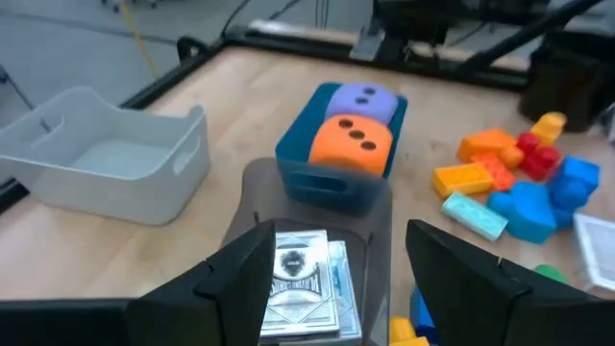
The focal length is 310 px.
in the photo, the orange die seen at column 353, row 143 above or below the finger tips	above
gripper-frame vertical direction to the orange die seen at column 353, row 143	down
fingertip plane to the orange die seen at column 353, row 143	22.1 centimetres
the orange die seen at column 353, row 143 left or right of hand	right
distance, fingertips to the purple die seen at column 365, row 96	31.6 centimetres
